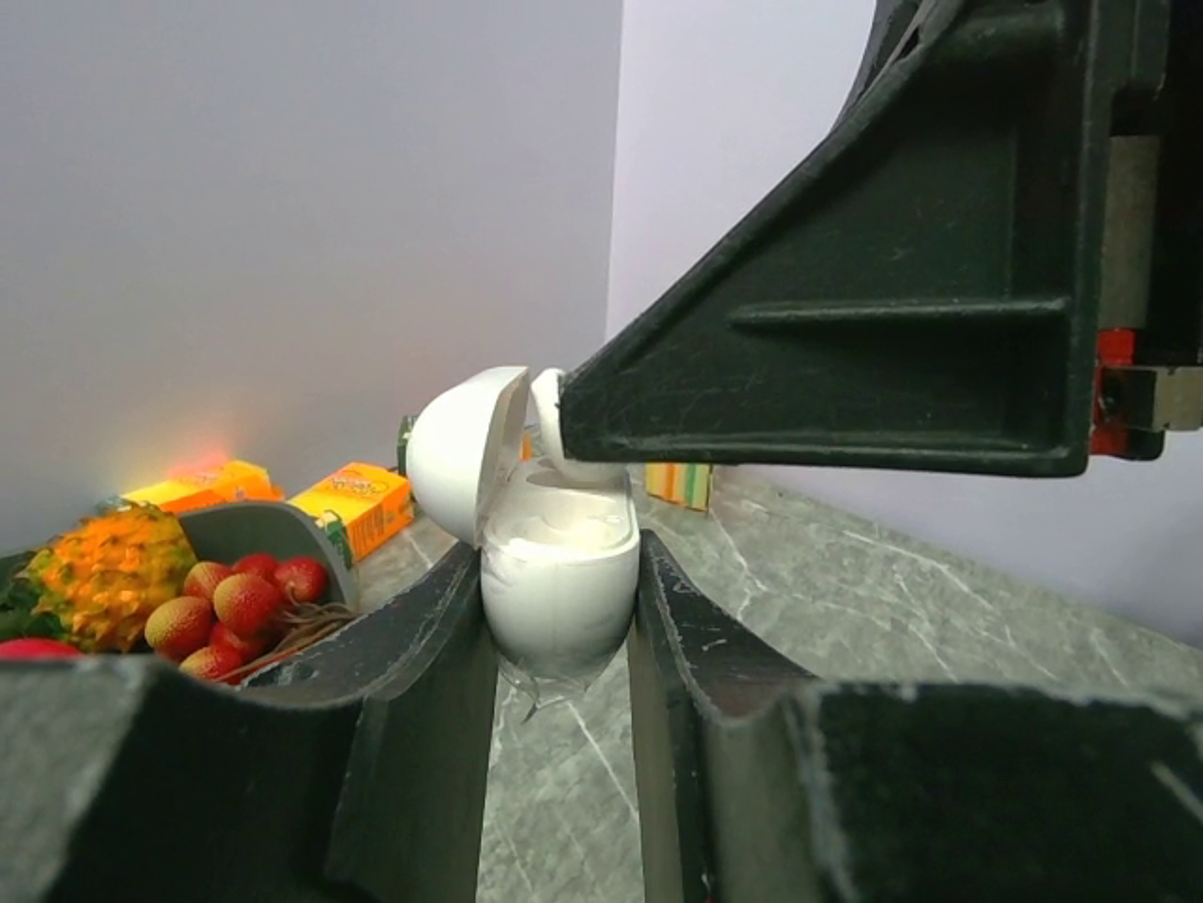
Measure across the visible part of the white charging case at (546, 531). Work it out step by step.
True span ~ 4.7 cm
Edge pixels: (464, 381), (613, 653)
Span in pixels = sqrt((613 - 464)**2 + (653 - 381)**2) = 310 px
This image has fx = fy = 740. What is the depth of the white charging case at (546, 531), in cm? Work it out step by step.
Depth = focal length * true span / span in pixels = 740 * 4.7 / 310 = 11.2 cm
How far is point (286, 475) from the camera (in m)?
0.744
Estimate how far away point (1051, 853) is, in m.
0.029
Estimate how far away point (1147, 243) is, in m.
0.106
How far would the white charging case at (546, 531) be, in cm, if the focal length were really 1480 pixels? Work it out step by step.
Depth = focal length * true span / span in pixels = 1480 * 4.7 / 310 = 22.4 cm
